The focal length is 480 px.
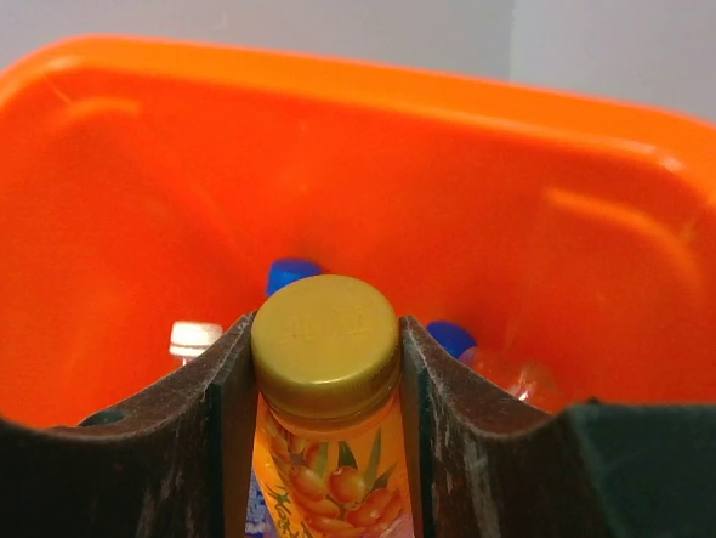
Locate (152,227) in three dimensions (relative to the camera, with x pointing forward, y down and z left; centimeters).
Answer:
(27.0, -2.4, 11.8)

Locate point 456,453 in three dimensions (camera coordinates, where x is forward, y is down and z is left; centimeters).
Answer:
(8.0, 3.1, -1.7)

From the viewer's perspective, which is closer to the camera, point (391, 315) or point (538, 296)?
point (391, 315)

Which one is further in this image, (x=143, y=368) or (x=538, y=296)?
(x=143, y=368)

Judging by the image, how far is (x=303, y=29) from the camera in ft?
1.09

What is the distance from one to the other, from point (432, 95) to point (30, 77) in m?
0.18

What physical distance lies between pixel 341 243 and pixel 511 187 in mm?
103

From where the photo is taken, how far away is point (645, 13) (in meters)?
0.29

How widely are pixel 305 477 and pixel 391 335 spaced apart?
52 millimetres

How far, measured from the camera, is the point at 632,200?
0.427 feet

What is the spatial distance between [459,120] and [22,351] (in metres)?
0.23

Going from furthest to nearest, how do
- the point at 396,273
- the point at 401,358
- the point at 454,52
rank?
the point at 454,52
the point at 396,273
the point at 401,358

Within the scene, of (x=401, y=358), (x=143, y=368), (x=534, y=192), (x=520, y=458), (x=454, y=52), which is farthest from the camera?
(x=454, y=52)

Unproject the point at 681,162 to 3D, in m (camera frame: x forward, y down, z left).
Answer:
(0.117, -0.027, -0.080)

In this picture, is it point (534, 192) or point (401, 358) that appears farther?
point (534, 192)

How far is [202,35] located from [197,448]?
0.29 metres

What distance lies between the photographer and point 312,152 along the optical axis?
18.7cm

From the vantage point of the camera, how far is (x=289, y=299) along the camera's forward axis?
0.440 ft

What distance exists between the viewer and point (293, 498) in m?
0.15

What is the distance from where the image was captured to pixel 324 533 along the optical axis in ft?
0.51

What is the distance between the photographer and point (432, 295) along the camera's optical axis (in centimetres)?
23.4

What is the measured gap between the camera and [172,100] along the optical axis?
19.7cm

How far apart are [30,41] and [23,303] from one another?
0.15m
